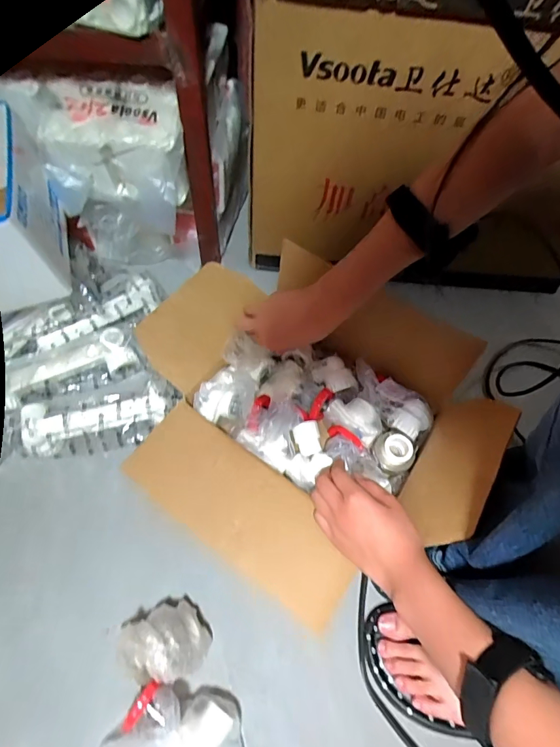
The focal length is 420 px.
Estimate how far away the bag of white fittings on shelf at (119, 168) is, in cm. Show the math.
Edges: (143, 82), (143, 230)
Physical size ~ 18.0 cm
Size in the image = 230 - 82 = 148 px
Depth = focal length * physical size / size in the image = 420 * 18.0 / 148 = 51.1 cm
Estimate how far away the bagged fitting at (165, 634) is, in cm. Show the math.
Edges: (118, 641), (212, 641)
Physical size ~ 9.3 cm
Size in the image = 212 - 118 = 94 px
Depth = focal length * physical size / size in the image = 420 * 9.3 / 94 = 41.6 cm
